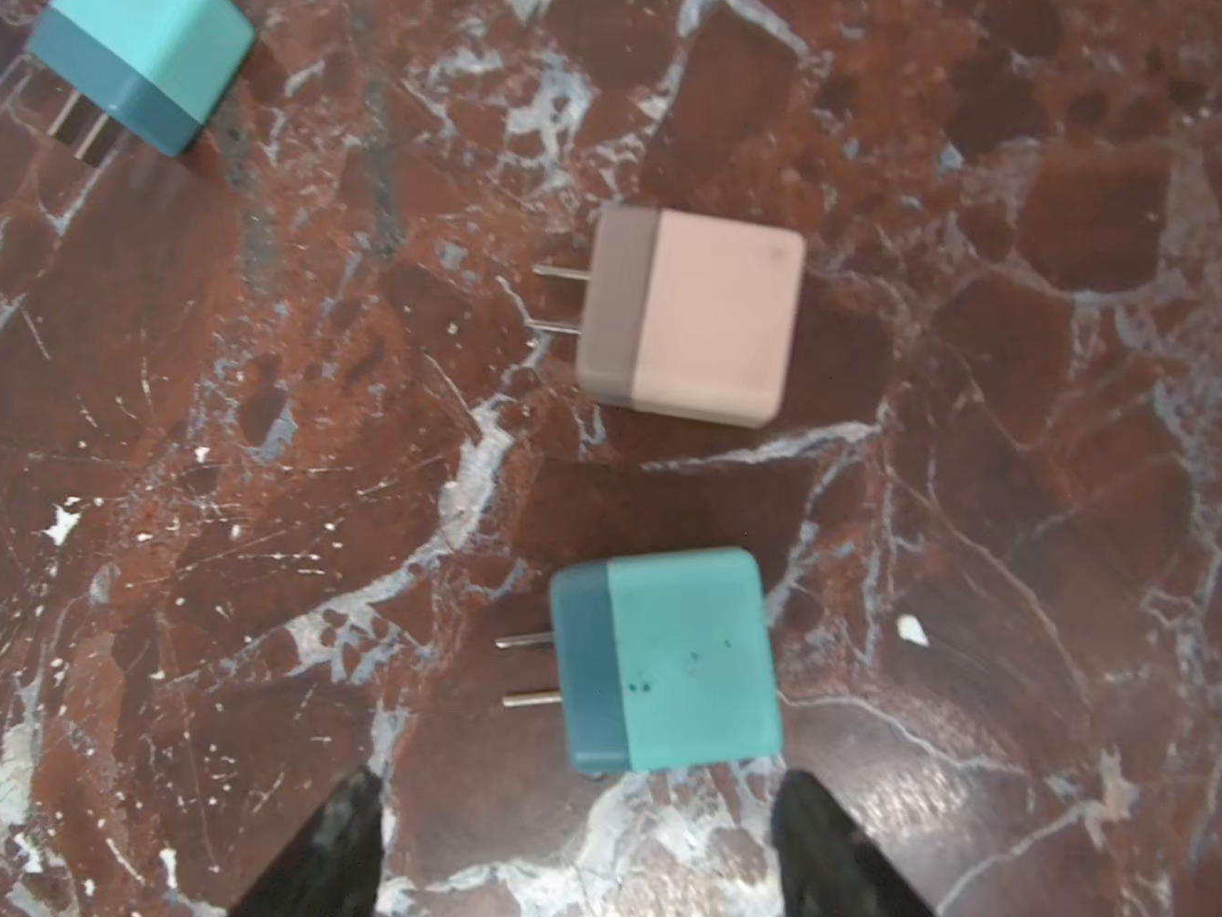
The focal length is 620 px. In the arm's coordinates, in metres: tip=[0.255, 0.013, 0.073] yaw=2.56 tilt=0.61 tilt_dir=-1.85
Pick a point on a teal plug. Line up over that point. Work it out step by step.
Teal plug: pixel (663, 695)
Going straight down, the gripper lands at: (600, 719)
Gap right in the picture: about 0.013 m
Gap up in the picture: about 0.005 m
Picture right, in the arm's axes = (cos(yaw), sin(yaw)) = (cos(2.56), sin(2.56)) = (-0.836, 0.549)
Picture up, in the arm's axes = (-sin(yaw), cos(yaw)) = (-0.549, -0.836)
Move = gap right * picture right + gap up * picture up = 0.013 * (-0.836, 0.549) + 0.005 * (-0.549, -0.836) = (-0.014, 0.003) m
Target = tip + move = (0.255, 0.013) + (-0.014, 0.003) = (0.241, 0.016) m
Length of the move = sqrt((-0.014)^2 + 0.003^2) = 0.014 m
Lined up already (within 0.02 m)? 0.014 < 0.02, so yes
